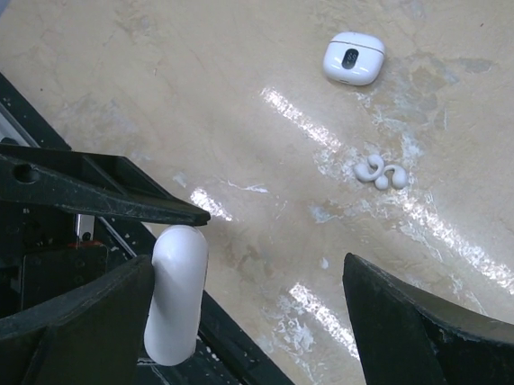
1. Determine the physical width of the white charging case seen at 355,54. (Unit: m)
0.05 m
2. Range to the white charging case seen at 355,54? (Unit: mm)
320 mm
